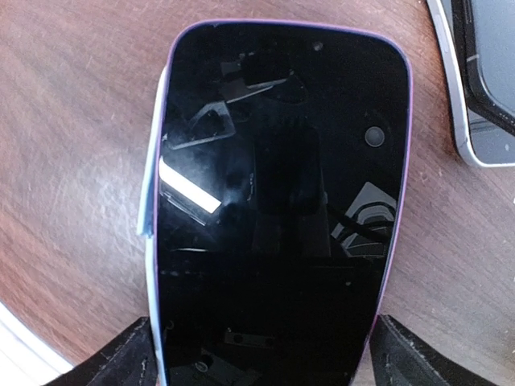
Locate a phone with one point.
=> (273,201)
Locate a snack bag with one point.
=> I can't spot any snack bag.
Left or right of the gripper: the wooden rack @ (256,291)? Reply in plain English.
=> This photo doesn't show any wooden rack.
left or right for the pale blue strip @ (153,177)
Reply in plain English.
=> Relative to my fingers, the pale blue strip @ (153,177) is on my left.
